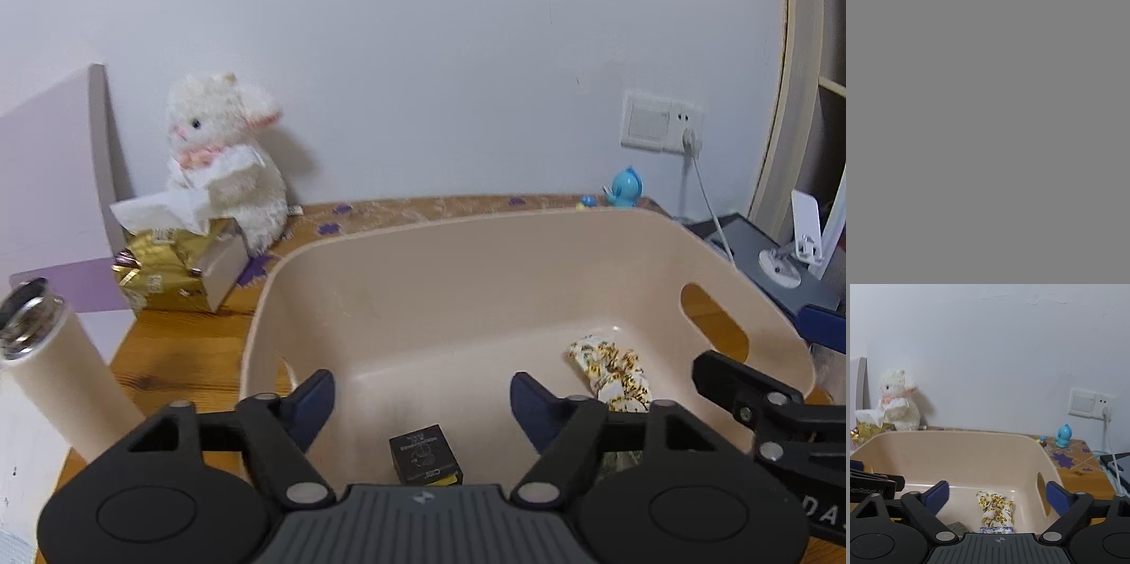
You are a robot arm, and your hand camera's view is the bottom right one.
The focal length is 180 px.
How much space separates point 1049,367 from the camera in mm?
539

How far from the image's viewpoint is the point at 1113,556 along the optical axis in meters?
0.035

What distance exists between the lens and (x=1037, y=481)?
26.8 centimetres

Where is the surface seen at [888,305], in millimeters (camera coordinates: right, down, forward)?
(-405, -480, 516)

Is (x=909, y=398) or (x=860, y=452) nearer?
(x=860, y=452)

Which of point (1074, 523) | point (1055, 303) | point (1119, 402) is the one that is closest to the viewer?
point (1074, 523)

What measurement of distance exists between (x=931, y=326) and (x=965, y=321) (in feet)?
0.402

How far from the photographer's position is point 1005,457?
1.062 feet

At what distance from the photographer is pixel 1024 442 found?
12.05 inches

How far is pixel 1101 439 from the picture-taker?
59.1 cm

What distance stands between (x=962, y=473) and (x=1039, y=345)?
44.0 cm

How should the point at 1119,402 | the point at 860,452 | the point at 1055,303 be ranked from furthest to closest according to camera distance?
1. the point at 1119,402
2. the point at 1055,303
3. the point at 860,452

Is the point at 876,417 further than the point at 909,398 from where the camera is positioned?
No

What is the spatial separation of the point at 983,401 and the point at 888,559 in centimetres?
58.5

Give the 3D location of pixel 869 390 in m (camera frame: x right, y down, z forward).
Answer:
(-0.527, -0.159, 0.656)

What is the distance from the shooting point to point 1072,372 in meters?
0.531

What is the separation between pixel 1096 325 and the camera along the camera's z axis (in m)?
0.457

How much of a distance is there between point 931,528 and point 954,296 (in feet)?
2.129

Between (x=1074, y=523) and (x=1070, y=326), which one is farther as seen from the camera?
(x=1070, y=326)

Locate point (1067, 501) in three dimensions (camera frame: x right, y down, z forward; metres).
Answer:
(0.046, 0.046, 0.095)

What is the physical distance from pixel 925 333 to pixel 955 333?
0.359ft

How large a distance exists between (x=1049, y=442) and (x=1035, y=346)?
1.027 ft

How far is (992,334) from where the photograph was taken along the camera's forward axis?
20.79 inches
